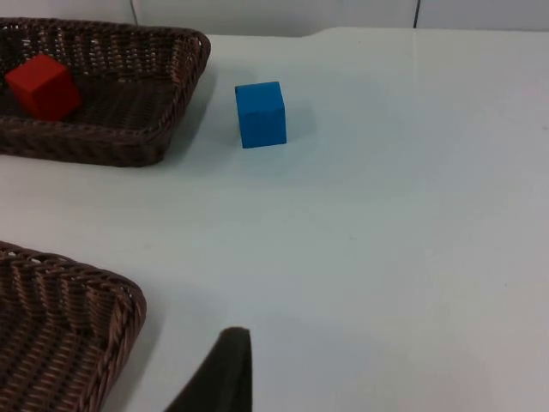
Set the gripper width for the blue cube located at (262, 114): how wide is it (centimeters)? 5.1 centimeters
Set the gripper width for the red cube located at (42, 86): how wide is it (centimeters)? 6.7 centimeters
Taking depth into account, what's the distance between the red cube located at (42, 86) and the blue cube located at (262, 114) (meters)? 0.236 meters
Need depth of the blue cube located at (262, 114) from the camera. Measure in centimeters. 54.9 centimeters
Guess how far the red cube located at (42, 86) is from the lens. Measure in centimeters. 56.1 centimeters
